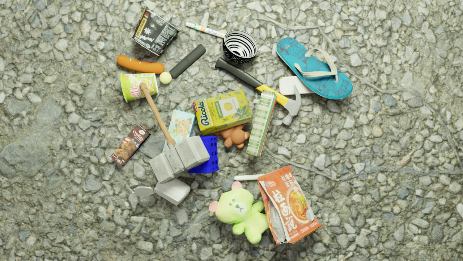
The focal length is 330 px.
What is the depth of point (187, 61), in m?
1.13
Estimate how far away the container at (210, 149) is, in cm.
108.6
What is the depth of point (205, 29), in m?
1.13
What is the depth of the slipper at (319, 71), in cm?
108.3
